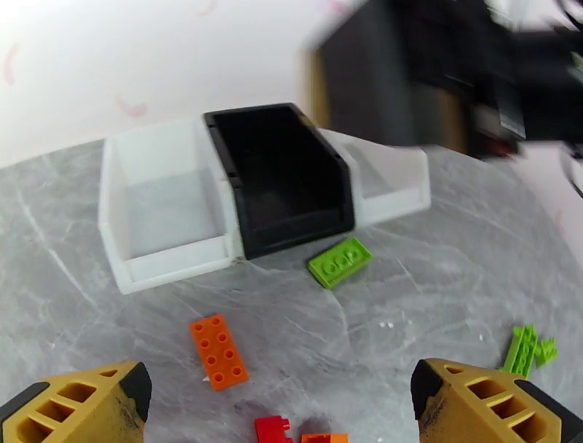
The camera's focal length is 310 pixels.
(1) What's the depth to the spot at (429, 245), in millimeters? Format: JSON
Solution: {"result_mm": 349}
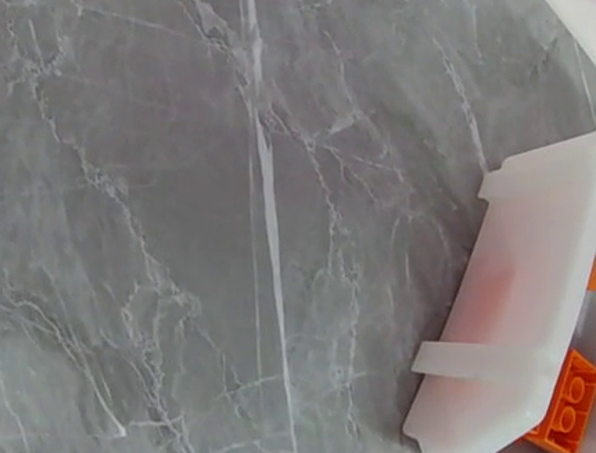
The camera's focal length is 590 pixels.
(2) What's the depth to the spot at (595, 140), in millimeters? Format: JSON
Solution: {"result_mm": 217}
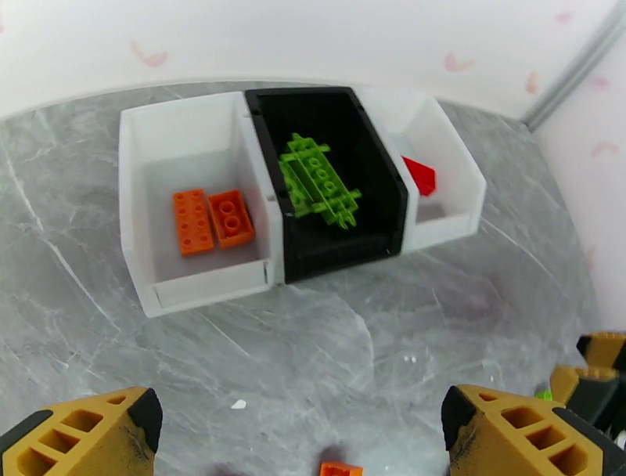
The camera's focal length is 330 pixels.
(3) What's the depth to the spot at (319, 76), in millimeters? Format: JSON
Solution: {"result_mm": 444}
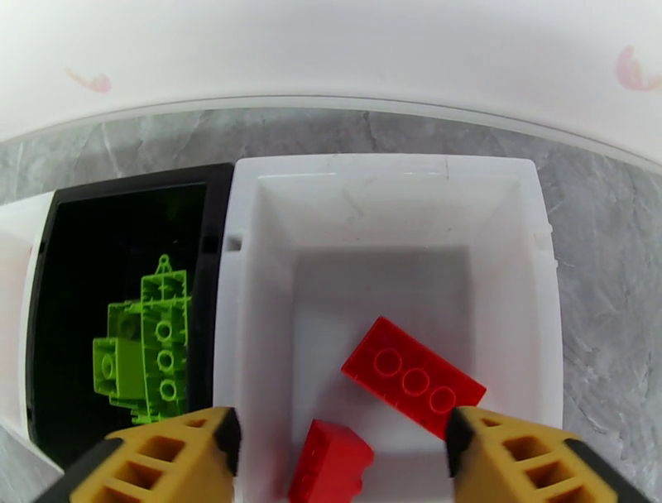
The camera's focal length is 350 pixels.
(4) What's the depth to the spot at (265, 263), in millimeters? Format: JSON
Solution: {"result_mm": 137}
